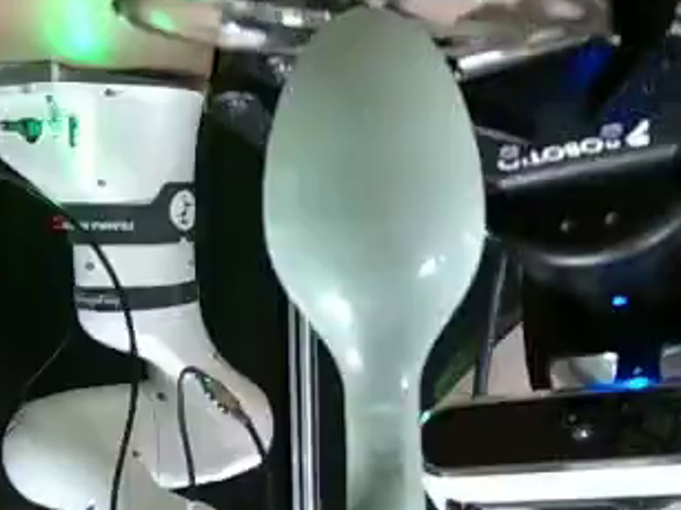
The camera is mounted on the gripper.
Which one is closer to the lens, the pale green IKEA spoon at [375, 233] or the point at [595, 222], in this image?
=> the pale green IKEA spoon at [375, 233]
Find the real distance, not the image one, between the point at [289, 386] and the point at [76, 120].
=> approx. 0.800 m
How far away from the viewer does the point at [169, 200] sit?
=> approx. 0.792 m
